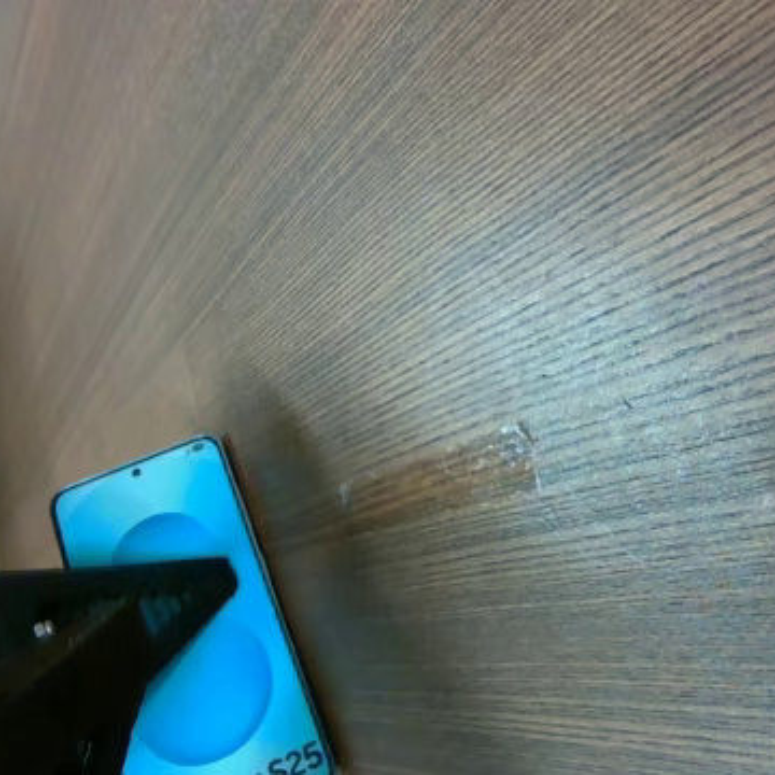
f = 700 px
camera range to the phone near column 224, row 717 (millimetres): 244
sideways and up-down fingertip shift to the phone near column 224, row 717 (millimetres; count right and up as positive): -92, -137
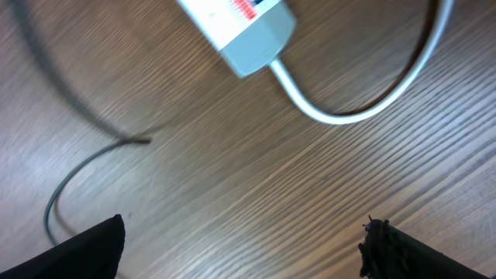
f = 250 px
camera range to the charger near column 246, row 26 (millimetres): 202
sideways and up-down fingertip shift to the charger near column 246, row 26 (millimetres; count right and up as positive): 0, 69
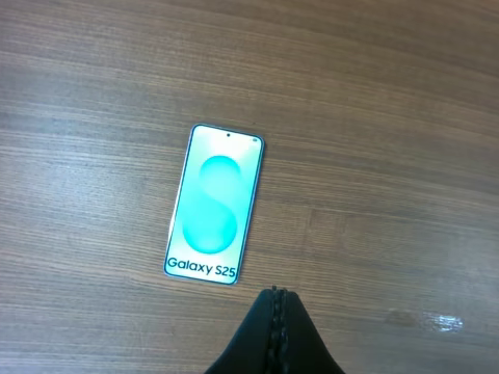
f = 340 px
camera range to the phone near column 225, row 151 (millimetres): 325
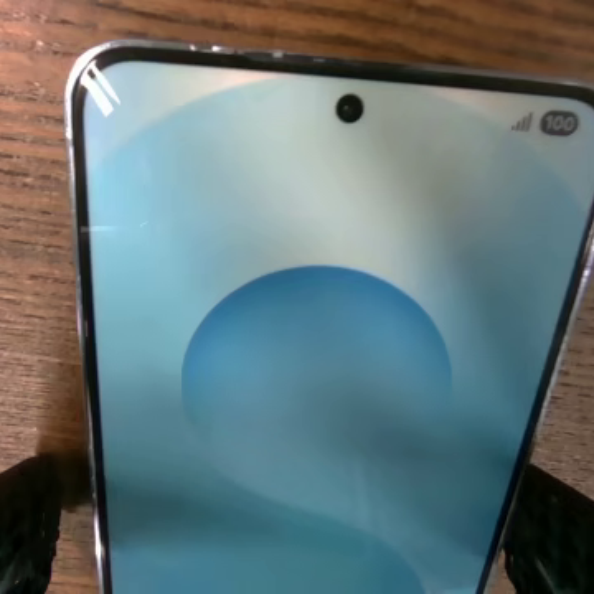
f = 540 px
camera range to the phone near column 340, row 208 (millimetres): 72
